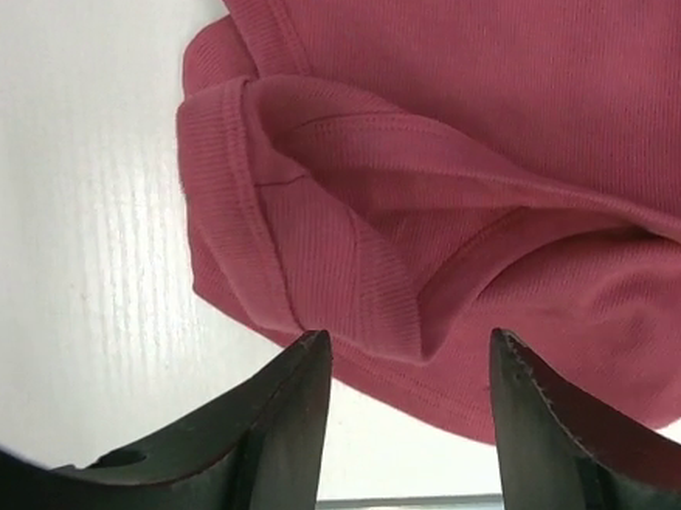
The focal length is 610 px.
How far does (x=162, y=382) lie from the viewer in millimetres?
280

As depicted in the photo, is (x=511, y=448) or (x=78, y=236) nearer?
(x=511, y=448)

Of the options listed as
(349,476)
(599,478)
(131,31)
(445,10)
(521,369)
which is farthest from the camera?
(349,476)

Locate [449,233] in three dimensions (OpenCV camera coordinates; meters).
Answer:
(0.042, -0.008, 0.232)

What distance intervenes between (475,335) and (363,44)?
4.78 inches

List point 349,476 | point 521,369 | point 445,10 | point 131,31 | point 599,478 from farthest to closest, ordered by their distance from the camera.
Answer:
point 349,476, point 131,31, point 445,10, point 521,369, point 599,478

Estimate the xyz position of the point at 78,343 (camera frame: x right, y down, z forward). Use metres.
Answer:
(-0.115, 0.039, 0.280)

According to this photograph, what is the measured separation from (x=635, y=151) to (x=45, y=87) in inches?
9.42

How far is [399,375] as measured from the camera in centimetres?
26.4

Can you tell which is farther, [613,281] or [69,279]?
[69,279]

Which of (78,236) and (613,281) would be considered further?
(78,236)

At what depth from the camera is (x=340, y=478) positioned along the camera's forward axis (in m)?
0.281

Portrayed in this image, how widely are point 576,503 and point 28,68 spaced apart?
270 mm

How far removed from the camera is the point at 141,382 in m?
0.280

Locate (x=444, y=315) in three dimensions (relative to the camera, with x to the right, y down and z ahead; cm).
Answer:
(3.9, 2.2, 22.2)

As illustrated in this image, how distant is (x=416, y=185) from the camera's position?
21.9 centimetres

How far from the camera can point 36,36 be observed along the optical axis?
0.260m

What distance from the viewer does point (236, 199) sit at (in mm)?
168

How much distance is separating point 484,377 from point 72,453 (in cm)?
19.2

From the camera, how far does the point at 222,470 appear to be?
0.234 feet

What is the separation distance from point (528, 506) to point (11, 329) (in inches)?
9.98

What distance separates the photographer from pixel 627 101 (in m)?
0.222
